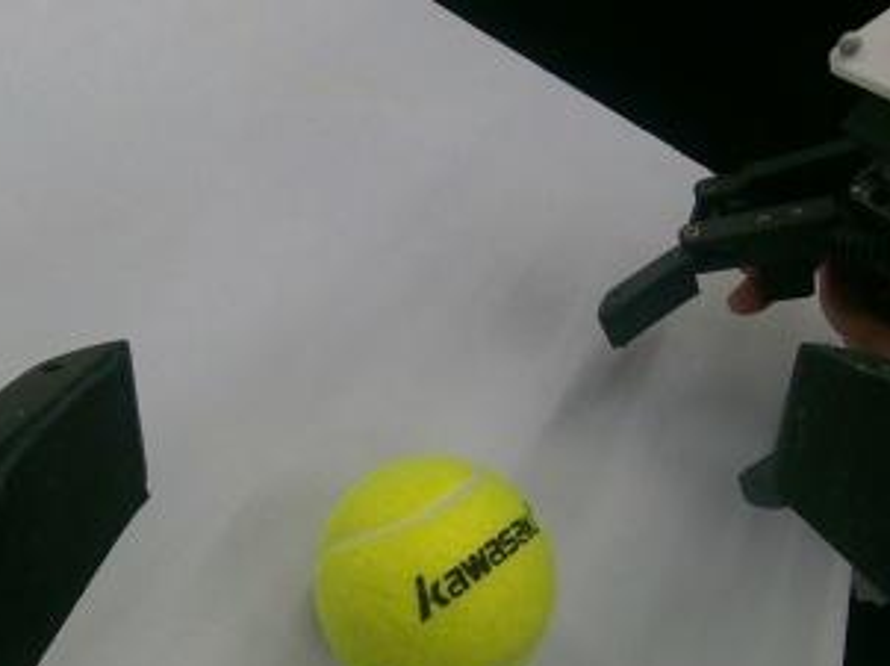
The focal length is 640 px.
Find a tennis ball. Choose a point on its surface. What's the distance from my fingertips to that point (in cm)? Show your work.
Where the fingertips would meet: at (446, 365), depth ~ 11.2 cm
Tennis ball: at (434, 573), depth ~ 14.9 cm
Forward = object depth - fingertip depth = 14.9 - 11.2 = 3.7 cm
Right of the fingertips ~ 0.1 cm
Down from the fingertips ~ 4.9 cm
Distance = sqrt(forward**2 + right**2 + down**2) = sqrt(3.7**2 + 0.1**2 + 4.9**2) = 6.1 cm
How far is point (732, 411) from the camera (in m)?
0.298
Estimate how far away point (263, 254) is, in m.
0.272
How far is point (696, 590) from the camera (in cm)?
24.1
